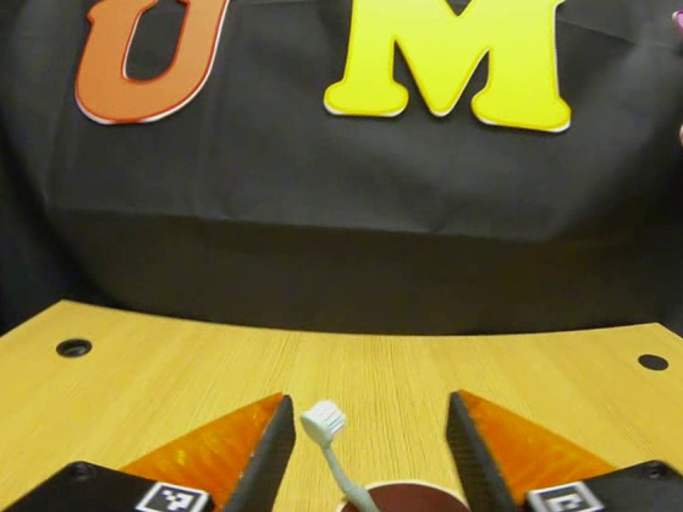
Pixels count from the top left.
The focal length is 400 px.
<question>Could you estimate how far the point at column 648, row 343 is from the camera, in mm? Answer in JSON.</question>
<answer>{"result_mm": 462}</answer>
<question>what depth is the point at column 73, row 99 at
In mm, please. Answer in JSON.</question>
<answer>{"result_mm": 461}</answer>
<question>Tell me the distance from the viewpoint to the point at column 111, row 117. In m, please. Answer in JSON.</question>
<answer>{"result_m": 0.465}</answer>
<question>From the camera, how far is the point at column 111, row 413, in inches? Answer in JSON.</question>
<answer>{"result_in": 12.2}</answer>
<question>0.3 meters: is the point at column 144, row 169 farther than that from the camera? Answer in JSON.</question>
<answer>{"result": true}</answer>
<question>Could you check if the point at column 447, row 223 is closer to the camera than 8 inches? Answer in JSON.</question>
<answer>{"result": false}</answer>
